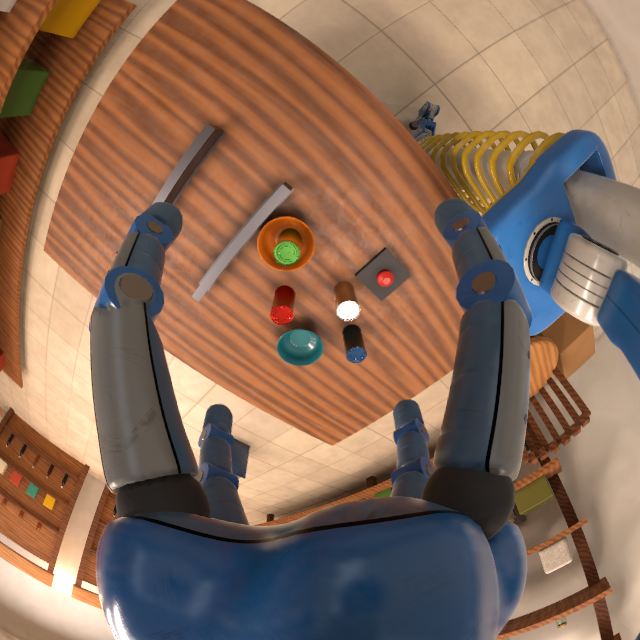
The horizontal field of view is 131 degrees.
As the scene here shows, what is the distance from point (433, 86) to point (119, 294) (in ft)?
5.452

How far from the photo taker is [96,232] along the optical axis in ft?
2.047

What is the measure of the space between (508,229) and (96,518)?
19.296 feet

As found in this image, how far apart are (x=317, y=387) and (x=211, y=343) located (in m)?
0.396

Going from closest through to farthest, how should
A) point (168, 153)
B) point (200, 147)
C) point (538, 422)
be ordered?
point (200, 147) → point (168, 153) → point (538, 422)

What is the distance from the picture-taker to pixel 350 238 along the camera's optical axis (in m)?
0.688

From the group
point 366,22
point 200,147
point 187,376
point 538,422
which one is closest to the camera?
point 200,147

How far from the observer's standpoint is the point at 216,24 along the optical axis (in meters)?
0.359

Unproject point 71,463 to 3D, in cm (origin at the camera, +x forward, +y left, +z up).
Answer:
(312.7, 444.1, -256.5)

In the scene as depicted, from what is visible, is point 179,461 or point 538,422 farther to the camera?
point 538,422

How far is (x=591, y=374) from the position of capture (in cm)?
191.3

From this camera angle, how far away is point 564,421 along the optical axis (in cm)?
126.5

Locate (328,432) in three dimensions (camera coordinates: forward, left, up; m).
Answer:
(1.134, -0.036, -0.481)

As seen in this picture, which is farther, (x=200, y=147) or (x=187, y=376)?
(x=187, y=376)

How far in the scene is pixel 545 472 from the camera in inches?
55.33

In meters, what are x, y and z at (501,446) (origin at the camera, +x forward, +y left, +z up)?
(0.038, -0.032, -0.022)

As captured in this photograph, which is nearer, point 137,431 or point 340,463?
point 137,431

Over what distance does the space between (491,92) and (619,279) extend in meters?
1.548

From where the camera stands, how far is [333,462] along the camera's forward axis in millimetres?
2793

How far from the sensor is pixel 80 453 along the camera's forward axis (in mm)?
3068

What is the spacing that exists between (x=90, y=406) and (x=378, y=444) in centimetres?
321.3

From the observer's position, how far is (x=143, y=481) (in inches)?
1.41

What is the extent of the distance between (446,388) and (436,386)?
0.117 m
